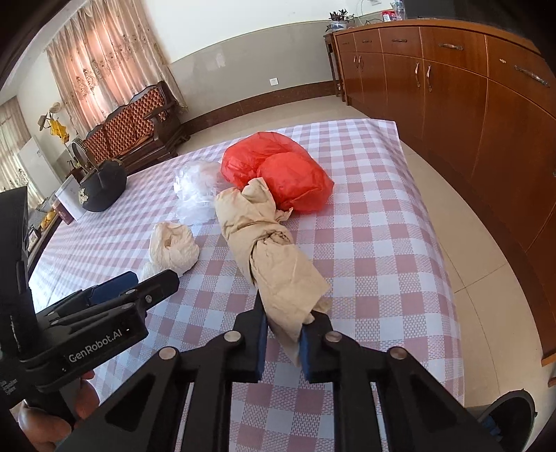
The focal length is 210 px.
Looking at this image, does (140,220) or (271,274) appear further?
(140,220)

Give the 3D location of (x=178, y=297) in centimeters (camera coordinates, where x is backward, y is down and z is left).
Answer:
(-15.8, 4.8, 8.4)

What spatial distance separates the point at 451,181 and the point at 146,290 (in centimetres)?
110.2

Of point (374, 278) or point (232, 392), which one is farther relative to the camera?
point (374, 278)

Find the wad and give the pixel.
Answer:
[174, 247]

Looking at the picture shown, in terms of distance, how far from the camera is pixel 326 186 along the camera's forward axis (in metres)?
0.163

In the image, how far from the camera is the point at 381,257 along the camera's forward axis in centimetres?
13.4

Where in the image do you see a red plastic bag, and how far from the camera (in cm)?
[278, 170], 15.8 cm

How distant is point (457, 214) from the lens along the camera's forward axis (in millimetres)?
637

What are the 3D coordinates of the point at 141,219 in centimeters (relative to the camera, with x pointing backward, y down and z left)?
(-27.0, -2.9, 20.7)

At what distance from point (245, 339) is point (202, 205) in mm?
147

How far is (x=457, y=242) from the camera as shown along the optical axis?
0.570m

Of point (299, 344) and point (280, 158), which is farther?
point (280, 158)

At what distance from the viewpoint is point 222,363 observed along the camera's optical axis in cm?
6.3

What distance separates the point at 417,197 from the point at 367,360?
0.583ft

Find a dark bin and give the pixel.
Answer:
[511,414]

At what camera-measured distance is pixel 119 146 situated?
193.9cm

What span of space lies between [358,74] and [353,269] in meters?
1.742

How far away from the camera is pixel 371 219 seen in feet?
0.515

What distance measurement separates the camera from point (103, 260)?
23.7cm
